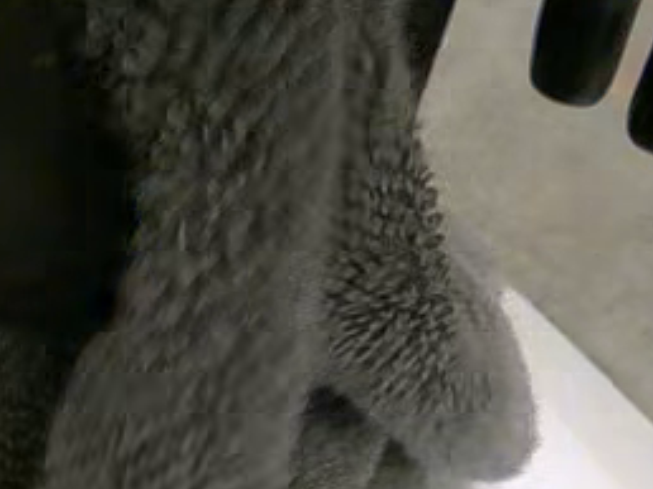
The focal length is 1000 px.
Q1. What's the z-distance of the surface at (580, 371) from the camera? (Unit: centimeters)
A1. Roughly 61.4cm from the viewpoint.

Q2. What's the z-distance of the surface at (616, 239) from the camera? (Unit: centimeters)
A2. Roughly 66.5cm from the viewpoint.

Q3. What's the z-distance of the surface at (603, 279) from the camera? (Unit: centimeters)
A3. Roughly 66.3cm from the viewpoint.

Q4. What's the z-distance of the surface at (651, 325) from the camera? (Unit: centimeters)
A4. Roughly 63.1cm from the viewpoint.

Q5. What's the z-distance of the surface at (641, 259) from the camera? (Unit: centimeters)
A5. Roughly 64.9cm from the viewpoint.

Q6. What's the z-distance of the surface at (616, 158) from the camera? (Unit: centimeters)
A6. Roughly 68.2cm from the viewpoint.

